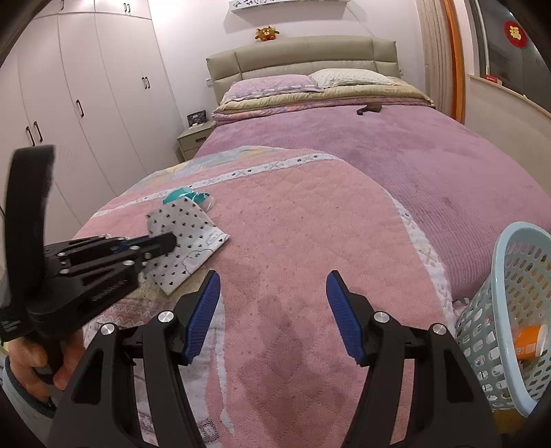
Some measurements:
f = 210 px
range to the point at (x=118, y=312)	158 mm
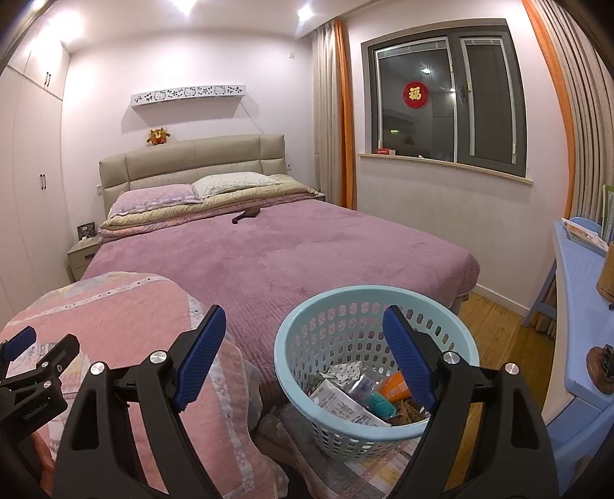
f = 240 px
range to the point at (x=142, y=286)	338 mm
